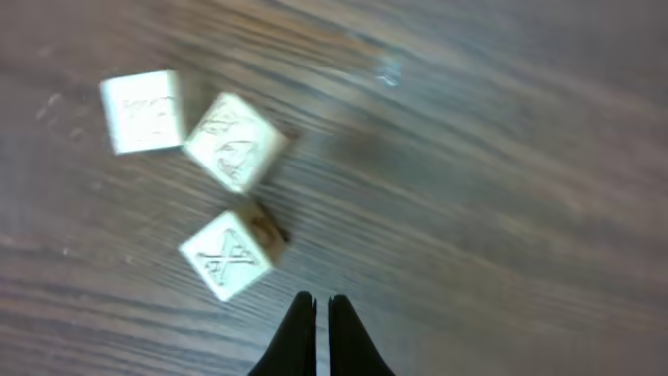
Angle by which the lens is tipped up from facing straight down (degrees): 10
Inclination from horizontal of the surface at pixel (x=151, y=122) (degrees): 1
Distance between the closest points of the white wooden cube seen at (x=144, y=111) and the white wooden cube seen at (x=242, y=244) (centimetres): 3.2
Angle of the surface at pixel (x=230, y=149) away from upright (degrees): 88
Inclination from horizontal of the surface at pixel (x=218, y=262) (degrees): 1
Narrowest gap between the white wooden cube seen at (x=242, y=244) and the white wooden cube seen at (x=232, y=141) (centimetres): 0.8
